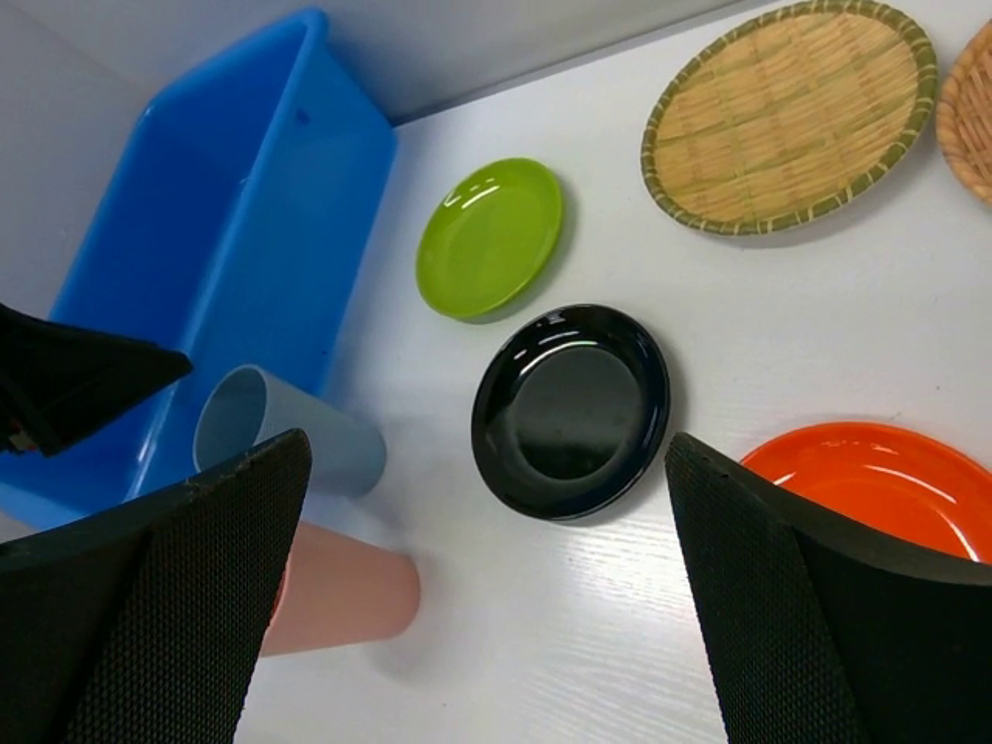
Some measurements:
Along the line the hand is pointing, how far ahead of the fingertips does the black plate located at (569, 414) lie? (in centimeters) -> 16.2 cm
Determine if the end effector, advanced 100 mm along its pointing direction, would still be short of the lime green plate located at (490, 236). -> yes
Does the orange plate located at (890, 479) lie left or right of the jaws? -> right
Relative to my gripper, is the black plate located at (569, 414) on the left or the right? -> right
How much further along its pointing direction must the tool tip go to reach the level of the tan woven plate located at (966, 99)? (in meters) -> 0.245 m
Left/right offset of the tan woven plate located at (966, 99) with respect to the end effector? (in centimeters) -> right: 25.4 cm
